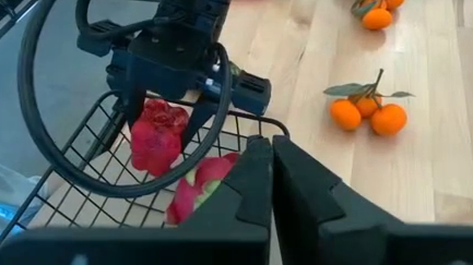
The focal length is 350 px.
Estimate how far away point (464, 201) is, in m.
0.404
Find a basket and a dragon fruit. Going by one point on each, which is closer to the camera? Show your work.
Basket: pixel (96, 147), depth ~ 50.6 cm
Dragon fruit: pixel (160, 125), depth ~ 35.2 cm
Comparison: 35.2 < 50.6
Closer: dragon fruit
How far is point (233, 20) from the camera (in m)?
0.673
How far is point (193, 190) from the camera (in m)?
0.352
